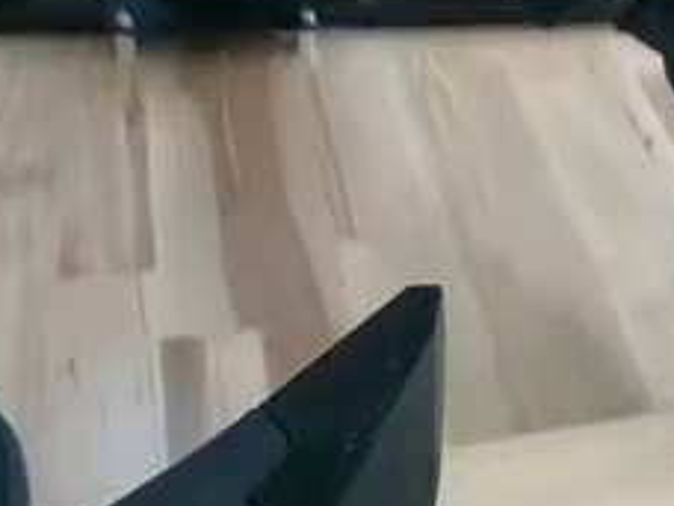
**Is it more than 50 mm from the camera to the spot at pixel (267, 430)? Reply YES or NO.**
YES.

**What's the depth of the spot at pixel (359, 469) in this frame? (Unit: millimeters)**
Approximately 67 mm.

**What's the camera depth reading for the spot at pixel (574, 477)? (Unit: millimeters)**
I'd say 378 mm.

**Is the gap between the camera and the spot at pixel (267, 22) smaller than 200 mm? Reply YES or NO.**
NO.

